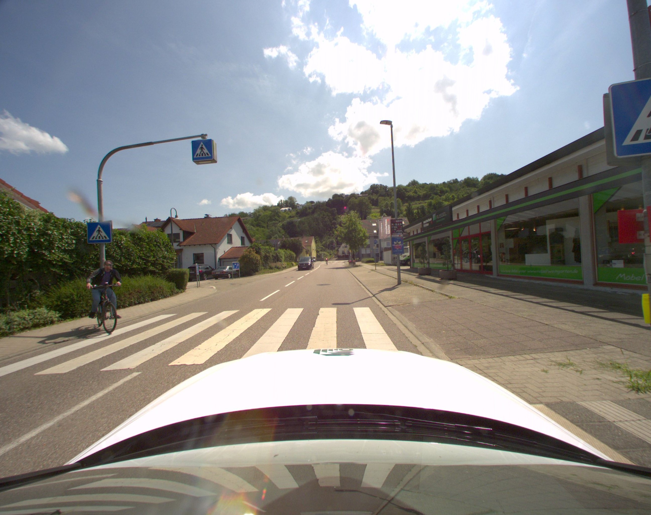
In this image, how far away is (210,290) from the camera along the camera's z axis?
1378cm

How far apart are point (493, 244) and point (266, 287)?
12.2m

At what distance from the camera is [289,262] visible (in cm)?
4257

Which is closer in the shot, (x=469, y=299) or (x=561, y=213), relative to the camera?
(x=469, y=299)

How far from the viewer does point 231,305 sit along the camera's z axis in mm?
8473

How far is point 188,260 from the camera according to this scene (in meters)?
30.4

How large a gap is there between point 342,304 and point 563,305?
557 cm

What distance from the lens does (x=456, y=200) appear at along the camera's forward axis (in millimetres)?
14409

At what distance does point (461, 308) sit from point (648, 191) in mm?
5709

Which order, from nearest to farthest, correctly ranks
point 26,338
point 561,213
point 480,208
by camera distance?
1. point 26,338
2. point 561,213
3. point 480,208

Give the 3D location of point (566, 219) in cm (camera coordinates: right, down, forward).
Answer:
(948, -145, 978)

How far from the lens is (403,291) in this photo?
990cm

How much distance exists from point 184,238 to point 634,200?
36.3 metres

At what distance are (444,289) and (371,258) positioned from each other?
48595 mm

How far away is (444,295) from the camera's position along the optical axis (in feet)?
26.9

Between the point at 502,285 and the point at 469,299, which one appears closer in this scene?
the point at 469,299

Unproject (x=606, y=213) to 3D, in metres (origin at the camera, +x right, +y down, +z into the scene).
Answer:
(10.07, -1.53, 8.88)

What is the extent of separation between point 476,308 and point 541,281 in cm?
586

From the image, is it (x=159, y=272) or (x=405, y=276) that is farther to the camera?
(x=405, y=276)

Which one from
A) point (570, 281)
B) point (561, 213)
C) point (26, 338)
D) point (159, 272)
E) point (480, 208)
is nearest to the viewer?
point (26, 338)

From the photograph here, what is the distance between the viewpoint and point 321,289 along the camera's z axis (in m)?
11.9

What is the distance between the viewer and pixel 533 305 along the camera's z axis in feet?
19.5

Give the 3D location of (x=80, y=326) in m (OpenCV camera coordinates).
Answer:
(-6.59, 1.84, 6.42)
